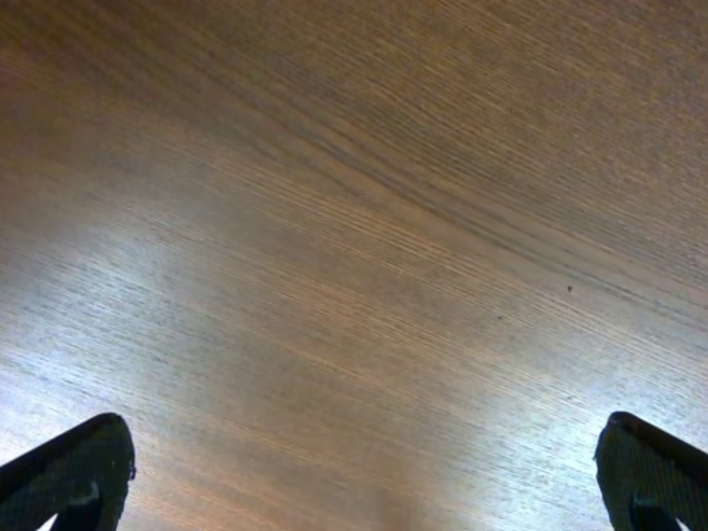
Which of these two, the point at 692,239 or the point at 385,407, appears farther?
the point at 385,407

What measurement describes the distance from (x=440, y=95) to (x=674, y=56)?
100mm

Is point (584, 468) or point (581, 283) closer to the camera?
point (581, 283)

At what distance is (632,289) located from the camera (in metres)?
0.240

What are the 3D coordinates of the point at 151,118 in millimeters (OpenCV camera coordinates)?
(-100, -73, 239)

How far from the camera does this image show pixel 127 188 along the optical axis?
255 millimetres

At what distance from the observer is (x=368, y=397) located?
287mm

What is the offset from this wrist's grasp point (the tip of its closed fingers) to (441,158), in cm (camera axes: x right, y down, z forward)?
(4.0, -8.5, 13.3)

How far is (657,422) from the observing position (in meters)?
0.268

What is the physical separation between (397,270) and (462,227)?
4.1 centimetres

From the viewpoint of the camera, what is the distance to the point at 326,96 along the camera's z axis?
0.224 metres

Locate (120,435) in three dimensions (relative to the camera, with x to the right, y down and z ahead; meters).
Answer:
(-0.045, 0.033, 0.093)

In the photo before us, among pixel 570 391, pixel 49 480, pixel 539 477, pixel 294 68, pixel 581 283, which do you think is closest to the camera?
pixel 49 480

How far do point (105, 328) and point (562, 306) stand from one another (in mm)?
264

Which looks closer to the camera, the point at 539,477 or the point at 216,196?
the point at 216,196

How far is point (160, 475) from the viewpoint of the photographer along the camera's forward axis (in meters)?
0.335

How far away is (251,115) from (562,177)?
152mm

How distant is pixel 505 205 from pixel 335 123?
0.091m

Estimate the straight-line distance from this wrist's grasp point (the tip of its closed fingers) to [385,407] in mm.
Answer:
200

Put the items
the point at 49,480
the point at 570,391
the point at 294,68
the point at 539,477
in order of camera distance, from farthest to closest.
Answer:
the point at 539,477 → the point at 570,391 → the point at 294,68 → the point at 49,480

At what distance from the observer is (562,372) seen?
263mm

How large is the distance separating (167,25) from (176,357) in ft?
0.598

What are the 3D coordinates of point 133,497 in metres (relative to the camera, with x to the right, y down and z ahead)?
(-0.159, 0.167, 0.347)

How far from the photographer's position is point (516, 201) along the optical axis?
0.757 feet

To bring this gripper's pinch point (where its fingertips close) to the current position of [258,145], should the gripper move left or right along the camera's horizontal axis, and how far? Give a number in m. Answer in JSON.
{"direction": "left", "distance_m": 0.049}

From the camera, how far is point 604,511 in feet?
0.977

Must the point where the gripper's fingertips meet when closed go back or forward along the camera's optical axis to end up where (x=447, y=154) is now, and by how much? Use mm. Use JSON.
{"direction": "forward", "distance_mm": 132}
